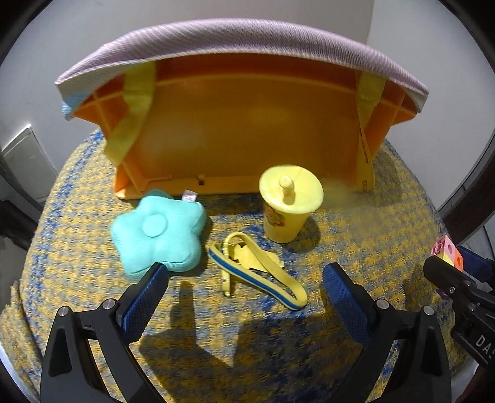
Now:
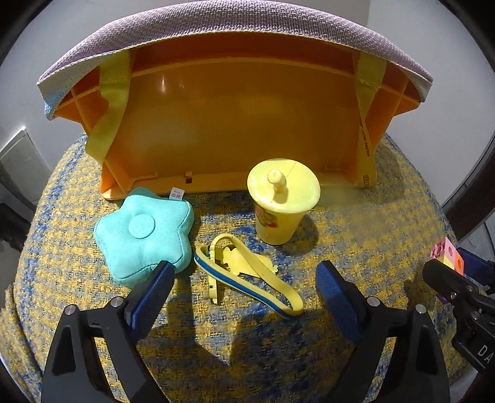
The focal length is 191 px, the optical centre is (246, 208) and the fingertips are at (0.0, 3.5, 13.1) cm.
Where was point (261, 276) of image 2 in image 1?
[269, 271]
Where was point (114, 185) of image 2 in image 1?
[128, 185]
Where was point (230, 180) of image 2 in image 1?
[240, 183]
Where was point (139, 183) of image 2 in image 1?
[153, 183]
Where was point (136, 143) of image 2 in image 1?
[153, 146]
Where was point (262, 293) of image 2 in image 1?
[271, 286]
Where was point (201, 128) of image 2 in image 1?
[216, 135]
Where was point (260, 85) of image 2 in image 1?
[272, 97]
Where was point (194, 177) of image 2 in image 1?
[206, 179]
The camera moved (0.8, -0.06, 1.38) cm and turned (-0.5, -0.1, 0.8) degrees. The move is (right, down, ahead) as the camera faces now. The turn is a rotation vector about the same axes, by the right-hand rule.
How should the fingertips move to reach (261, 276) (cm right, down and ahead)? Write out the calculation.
Match in image 1: (269, 271)
Lens distortion: small
Corrected for the turn = (269, 271) rotated by (0.5, 0.1, -0.8) degrees = (270, 269)
Parallax in x = 270 - 261 = 9 px, too small to triangulate
Estimated depth ≈ 12.6 cm
Right of the camera ≈ 1.0 cm
Down from the camera ≈ 4.7 cm
From the fingertips = (right, down, depth) - fingertips = (1.0, 4.7, 12.6) - (0.0, 3.5, 13.1) = (1.0, 1.2, -0.5) cm
If I closed now, would that point be between the fingertips? maybe
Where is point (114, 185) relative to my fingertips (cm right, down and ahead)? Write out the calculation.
Match in image 1: (128, 185)
Lens distortion: too large to triangulate
Estimated depth ≈ 15.8 cm
Right of the camera ≈ -13.3 cm
Down from the camera ≈ -2.3 cm
From the fingertips = (right, down, depth) - fingertips = (-13.3, -2.3, 15.8) - (0.0, 3.5, 13.1) = (-13.3, -5.8, 2.7) cm
If I closed now, would that point be between the fingertips? no
